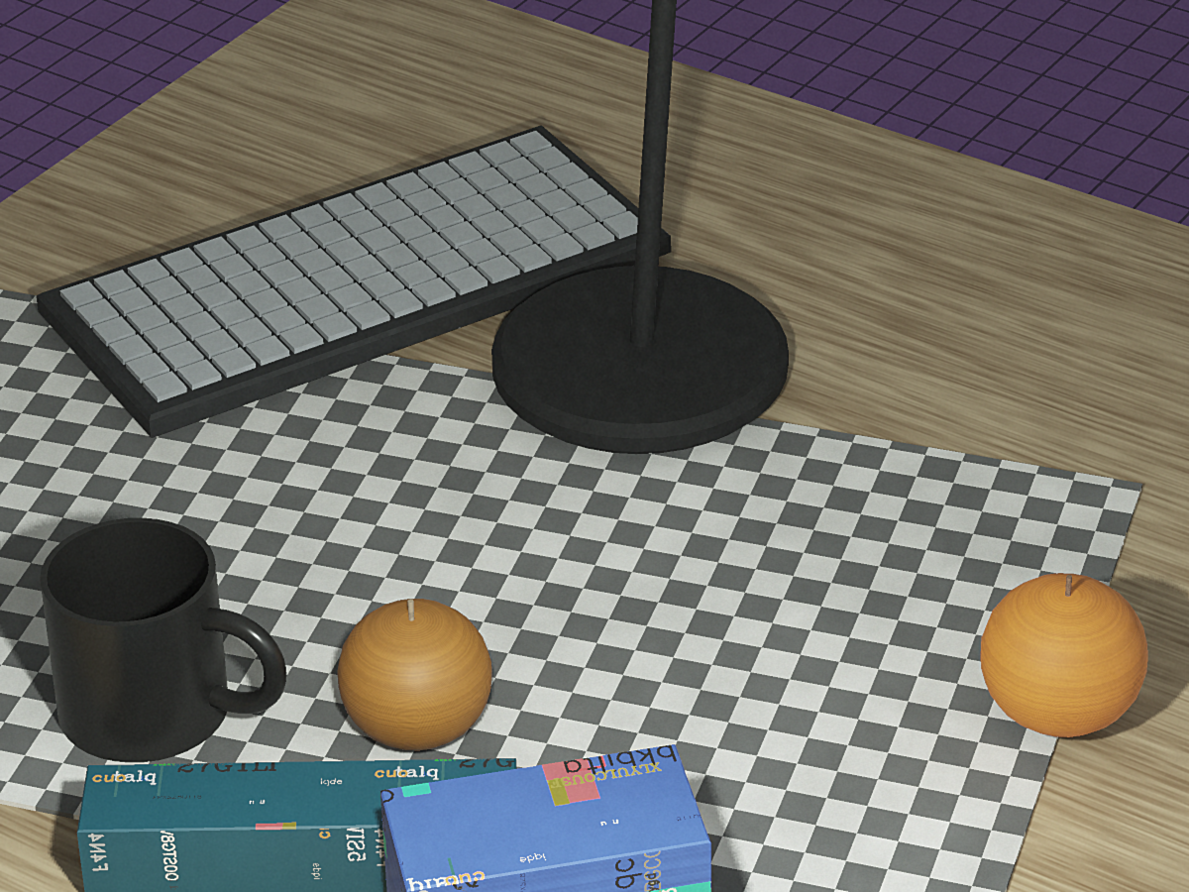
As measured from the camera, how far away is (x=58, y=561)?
5.570 feet

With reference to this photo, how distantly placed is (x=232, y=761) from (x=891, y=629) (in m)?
0.306

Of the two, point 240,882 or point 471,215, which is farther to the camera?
point 471,215

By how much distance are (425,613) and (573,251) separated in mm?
360

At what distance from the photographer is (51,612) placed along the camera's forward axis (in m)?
1.669

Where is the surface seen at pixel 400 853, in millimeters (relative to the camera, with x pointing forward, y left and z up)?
(1537, 77, -162)

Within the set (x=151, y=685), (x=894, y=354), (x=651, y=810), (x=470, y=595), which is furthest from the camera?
(x=894, y=354)

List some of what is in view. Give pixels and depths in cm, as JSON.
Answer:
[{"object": "mug", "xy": [152, 661], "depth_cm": 166.6}, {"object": "keyboard", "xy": [343, 278], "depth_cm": 197.2}]

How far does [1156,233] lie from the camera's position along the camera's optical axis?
2028mm

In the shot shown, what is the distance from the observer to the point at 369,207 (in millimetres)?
2029

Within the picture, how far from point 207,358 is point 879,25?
1841 mm

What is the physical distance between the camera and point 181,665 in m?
1.676

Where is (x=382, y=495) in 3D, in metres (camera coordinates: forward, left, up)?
(1.852, 0.101, -0.023)

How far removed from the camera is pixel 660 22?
1.843 metres

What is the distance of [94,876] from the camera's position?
162.1 centimetres

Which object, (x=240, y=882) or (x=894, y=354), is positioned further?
(x=894, y=354)

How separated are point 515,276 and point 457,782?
0.463m

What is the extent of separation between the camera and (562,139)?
83.22 inches
